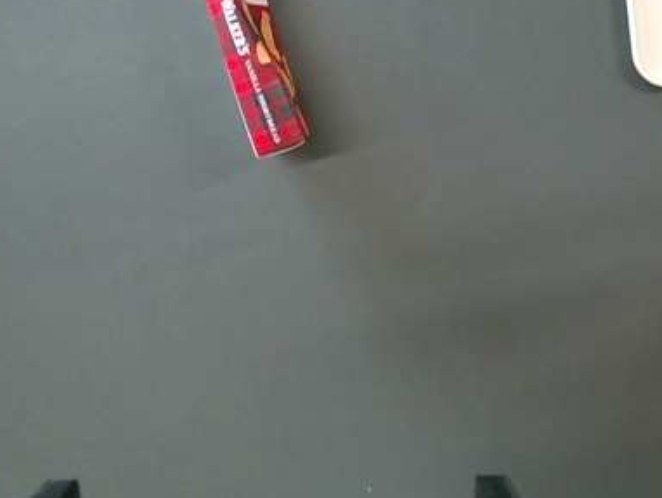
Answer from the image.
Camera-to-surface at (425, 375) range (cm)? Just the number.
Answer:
66.9
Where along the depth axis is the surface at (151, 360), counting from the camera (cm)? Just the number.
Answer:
66.7
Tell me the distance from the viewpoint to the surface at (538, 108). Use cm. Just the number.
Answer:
61.4
